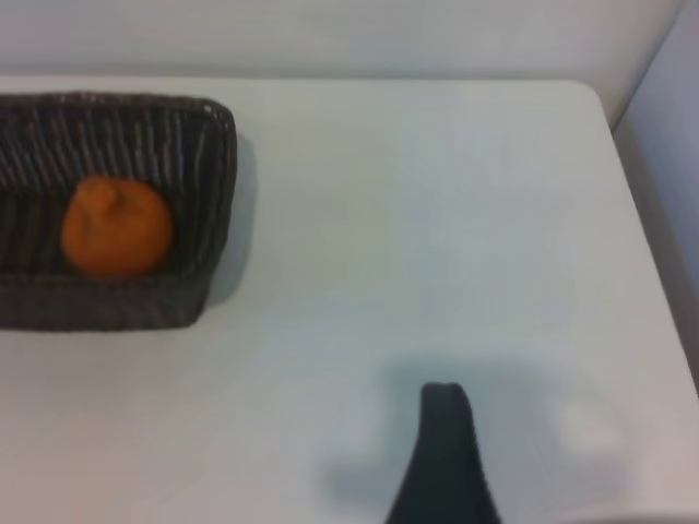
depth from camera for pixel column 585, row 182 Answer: Roughly 0.635 m from the viewpoint.
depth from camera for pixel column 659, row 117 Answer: Roughly 0.690 m from the viewpoint.
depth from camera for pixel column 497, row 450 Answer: Roughly 0.460 m from the viewpoint.
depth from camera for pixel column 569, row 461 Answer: Roughly 0.453 m from the viewpoint.
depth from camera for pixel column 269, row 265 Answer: Roughly 0.558 m from the viewpoint.
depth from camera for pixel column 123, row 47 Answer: Roughly 0.664 m from the viewpoint.
